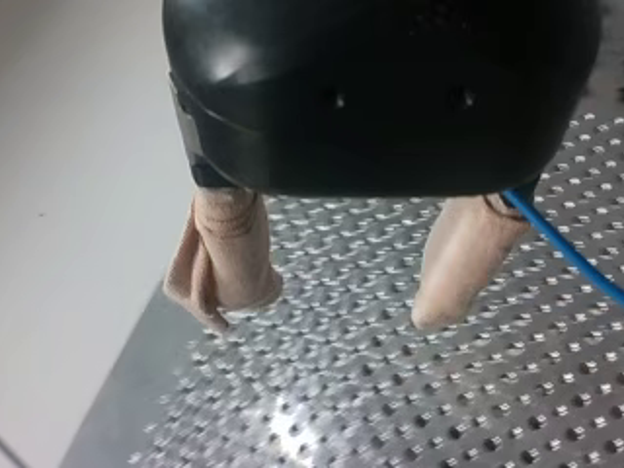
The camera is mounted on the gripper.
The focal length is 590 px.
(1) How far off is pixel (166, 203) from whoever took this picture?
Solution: The depth is 0.503 m.
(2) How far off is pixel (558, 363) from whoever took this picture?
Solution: The depth is 0.345 m.
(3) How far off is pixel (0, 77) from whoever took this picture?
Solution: The depth is 0.651 m.
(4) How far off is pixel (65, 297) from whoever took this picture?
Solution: The depth is 0.474 m.
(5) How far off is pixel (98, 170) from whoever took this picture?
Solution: The depth is 0.545 m.
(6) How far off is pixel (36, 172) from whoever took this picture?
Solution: The depth is 0.561 m.
